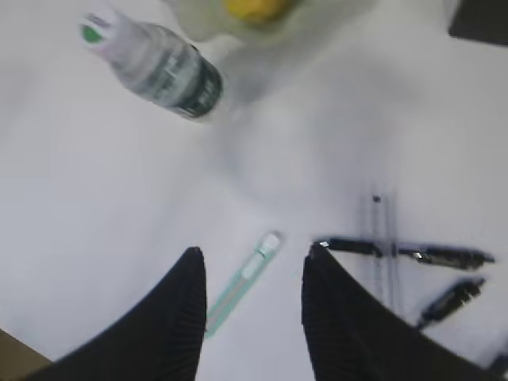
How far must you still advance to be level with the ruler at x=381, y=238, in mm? 193 millimeters
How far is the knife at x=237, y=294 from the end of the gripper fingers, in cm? 28.2 centimeters
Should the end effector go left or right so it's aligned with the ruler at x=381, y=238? right
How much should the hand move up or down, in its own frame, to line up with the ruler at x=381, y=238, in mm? down by 124 millimeters
